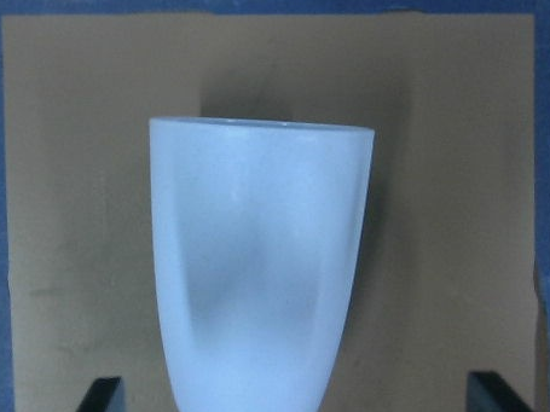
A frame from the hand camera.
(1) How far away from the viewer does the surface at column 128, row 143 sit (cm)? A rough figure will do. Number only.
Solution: 23
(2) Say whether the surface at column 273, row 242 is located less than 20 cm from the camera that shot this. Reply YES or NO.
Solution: YES
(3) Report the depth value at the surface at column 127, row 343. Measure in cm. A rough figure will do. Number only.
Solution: 24
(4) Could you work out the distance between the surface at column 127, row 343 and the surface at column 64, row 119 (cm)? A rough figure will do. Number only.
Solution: 10
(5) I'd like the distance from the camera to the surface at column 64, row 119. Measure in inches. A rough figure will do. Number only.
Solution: 9
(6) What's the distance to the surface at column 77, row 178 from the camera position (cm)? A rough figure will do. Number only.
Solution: 23
